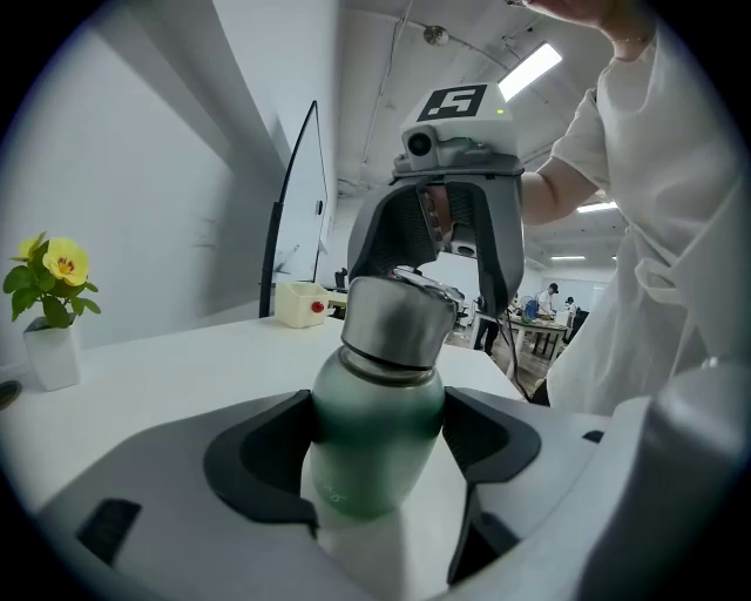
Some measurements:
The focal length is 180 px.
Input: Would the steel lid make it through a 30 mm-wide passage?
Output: no
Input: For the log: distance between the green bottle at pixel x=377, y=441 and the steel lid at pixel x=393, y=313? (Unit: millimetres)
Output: approximately 64 mm
